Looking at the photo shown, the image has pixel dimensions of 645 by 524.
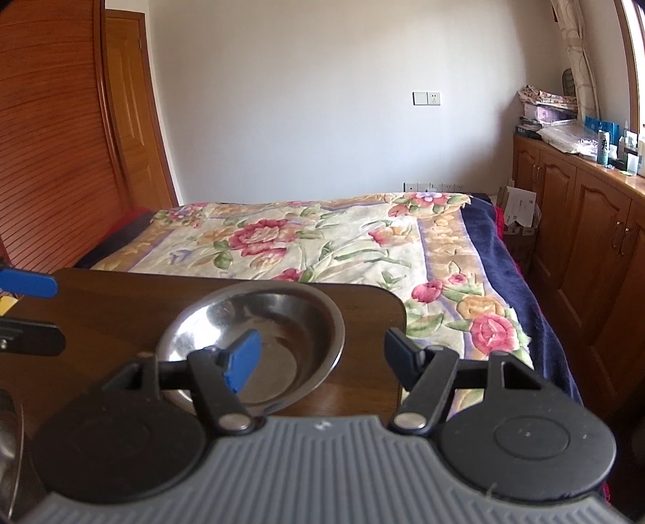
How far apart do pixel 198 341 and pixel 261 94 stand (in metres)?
1.96

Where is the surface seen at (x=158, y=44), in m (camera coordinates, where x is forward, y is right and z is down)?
(1.563, -1.308, -1.746)

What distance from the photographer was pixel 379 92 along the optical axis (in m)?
1.59

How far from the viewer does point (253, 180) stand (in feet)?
6.77

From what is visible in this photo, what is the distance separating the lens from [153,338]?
25.1 centimetres

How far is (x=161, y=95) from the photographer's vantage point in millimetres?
1804

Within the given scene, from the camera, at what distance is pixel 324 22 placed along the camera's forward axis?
4.588ft

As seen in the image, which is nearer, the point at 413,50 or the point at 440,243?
the point at 440,243

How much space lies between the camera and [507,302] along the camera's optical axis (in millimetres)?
621

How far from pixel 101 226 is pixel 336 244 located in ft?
3.39

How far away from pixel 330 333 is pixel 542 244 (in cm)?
159.8

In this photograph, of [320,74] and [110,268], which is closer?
[110,268]

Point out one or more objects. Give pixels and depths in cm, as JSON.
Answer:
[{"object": "floral bedspread", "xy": [323, 242], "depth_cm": 98.2}, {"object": "bowl", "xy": [296, 329], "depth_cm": 21.1}]

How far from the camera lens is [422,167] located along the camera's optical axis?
5.841ft

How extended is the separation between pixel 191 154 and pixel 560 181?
95.01 inches

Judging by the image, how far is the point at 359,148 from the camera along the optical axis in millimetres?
1805

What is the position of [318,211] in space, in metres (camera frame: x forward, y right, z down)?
(1.210, -0.031, -0.230)

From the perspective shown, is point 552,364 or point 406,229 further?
point 406,229
